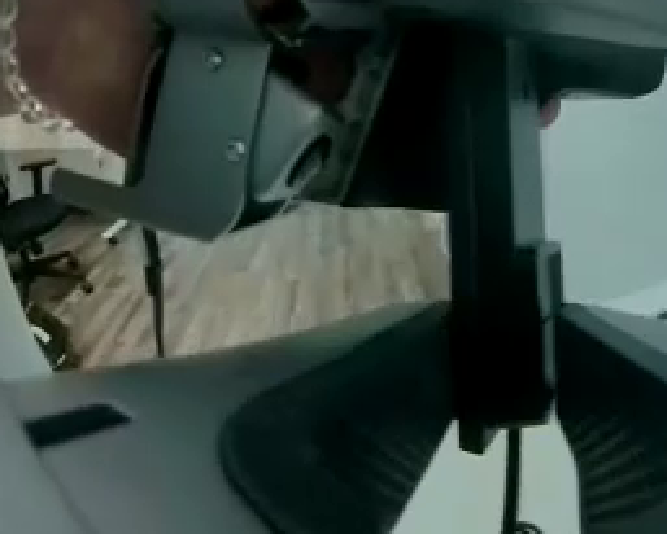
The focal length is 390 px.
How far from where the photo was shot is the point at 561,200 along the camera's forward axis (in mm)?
872

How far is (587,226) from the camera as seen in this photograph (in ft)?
2.548

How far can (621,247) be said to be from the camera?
67.3 cm

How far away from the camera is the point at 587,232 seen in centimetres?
78.2

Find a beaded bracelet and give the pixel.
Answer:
(6, 27)

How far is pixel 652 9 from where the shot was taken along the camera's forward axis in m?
0.059
